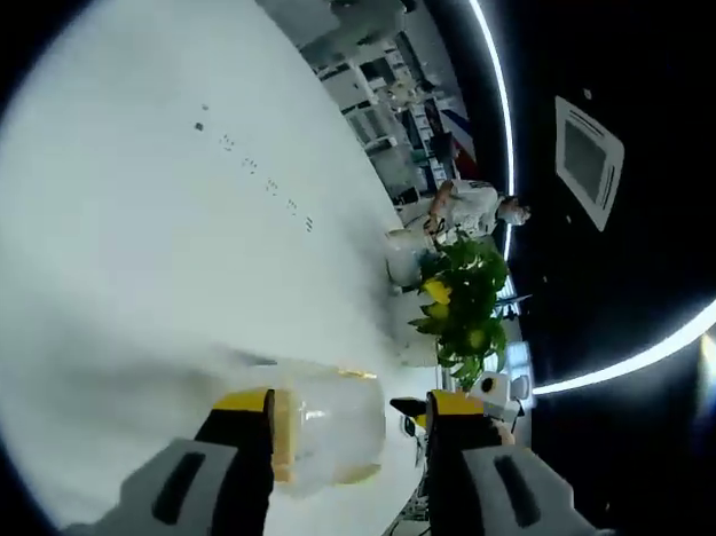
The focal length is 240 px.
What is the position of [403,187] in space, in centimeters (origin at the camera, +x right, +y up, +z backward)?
(45.9, 81.0, -230.1)

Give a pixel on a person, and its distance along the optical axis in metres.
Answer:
[472, 207], 1.198 metres

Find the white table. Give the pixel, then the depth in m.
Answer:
(160, 225), 0.136 m

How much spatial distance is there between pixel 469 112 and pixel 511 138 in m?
1.74

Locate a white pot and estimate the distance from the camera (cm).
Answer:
(407, 257), 67.4 cm

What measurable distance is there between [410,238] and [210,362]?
64.2cm

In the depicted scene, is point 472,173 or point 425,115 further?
point 472,173

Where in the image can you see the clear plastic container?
(329, 428)

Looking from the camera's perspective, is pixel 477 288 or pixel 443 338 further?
pixel 443 338

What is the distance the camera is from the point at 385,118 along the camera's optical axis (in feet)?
7.58

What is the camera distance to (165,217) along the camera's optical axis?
14.0cm

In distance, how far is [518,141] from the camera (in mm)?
2874

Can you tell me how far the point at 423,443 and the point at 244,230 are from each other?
2.866ft

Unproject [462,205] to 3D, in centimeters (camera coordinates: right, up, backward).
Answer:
(57.3, 34.7, -121.3)

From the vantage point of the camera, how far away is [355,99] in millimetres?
2087

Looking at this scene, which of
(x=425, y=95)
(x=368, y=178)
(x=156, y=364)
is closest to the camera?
(x=156, y=364)

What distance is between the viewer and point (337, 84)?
75.95 inches

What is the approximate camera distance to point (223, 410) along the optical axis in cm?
7.4

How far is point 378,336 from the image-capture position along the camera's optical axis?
0.51m

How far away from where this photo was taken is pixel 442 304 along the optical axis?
0.46m

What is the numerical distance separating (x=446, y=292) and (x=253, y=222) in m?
0.37
